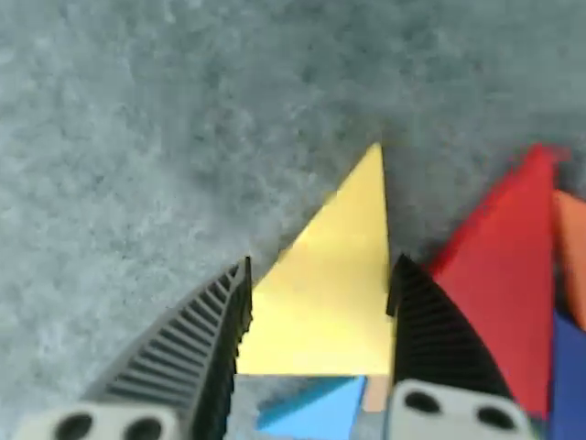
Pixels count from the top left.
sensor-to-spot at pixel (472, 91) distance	12 centimeters
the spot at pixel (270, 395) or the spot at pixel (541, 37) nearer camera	the spot at pixel (541, 37)
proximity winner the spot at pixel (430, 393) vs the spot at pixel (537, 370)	the spot at pixel (430, 393)
